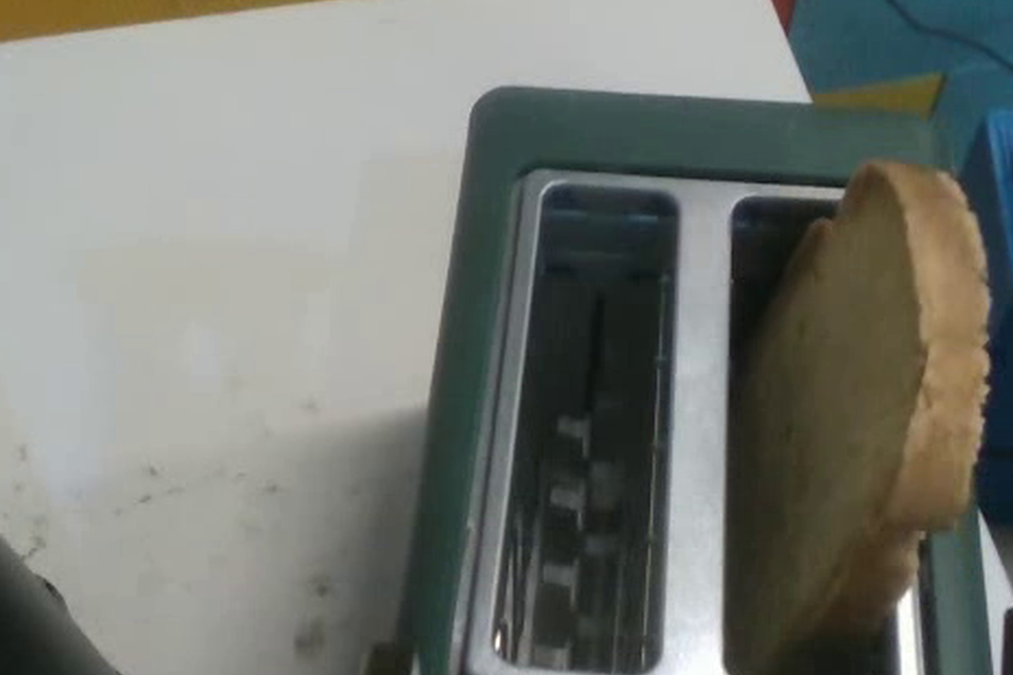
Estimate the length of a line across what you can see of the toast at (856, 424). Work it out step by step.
True size ≈ 10.6 cm
Endpoints: (832, 647), (886, 160)
Size in pixels = √((886 - 832)² + (647 - 160)²) = 490 px
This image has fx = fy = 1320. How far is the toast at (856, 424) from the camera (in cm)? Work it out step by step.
Depth = focal length × true size / size in pixels = 1320 × 10.6 / 490 = 28.6 cm
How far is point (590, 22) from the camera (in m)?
0.60
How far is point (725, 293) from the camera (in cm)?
32.3
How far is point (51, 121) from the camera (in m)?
0.58
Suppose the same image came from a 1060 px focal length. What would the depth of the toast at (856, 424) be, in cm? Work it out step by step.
Depth = focal length × true size / size in pixels = 1060 × 10.6 / 490 = 22.9 cm
